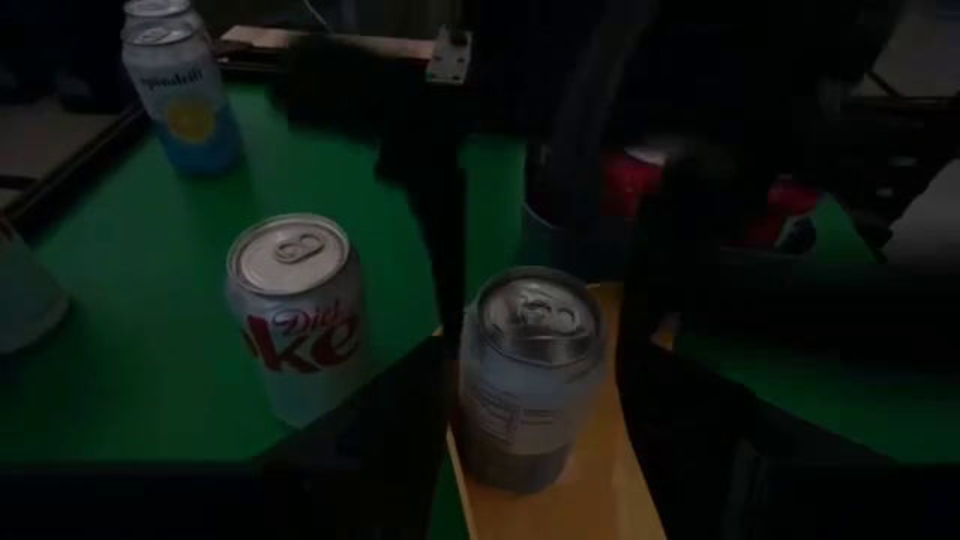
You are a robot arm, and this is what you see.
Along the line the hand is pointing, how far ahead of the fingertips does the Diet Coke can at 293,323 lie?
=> approx. 97mm
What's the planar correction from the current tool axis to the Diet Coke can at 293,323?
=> 94mm left / 37mm down
